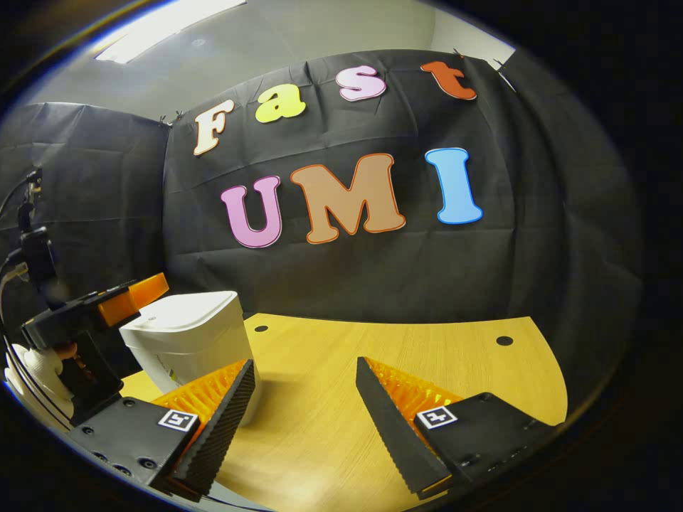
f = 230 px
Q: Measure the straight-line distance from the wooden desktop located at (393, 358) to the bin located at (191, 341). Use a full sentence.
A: The Euclidean distance from the wooden desktop located at (393, 358) to the bin located at (191, 341) measures 19.1in.
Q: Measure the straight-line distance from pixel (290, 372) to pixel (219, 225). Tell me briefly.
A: The Euclidean distance from pixel (290, 372) to pixel (219, 225) measures 30.7in.
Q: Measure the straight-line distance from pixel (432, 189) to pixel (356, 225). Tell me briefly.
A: The Euclidean distance from pixel (432, 189) to pixel (356, 225) measures 11.5in.
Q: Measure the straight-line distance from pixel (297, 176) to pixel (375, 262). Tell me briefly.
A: The Euclidean distance from pixel (297, 176) to pixel (375, 262) measures 17.9in.
